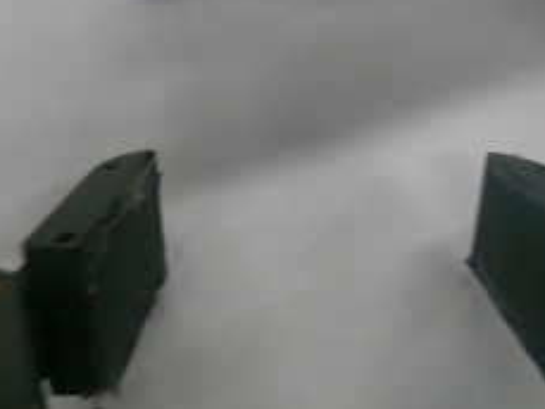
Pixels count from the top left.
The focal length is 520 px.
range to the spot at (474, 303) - 11cm.
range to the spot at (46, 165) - 12cm.
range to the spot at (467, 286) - 11cm.
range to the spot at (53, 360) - 7cm.
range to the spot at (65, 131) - 12cm.
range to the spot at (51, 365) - 7cm.
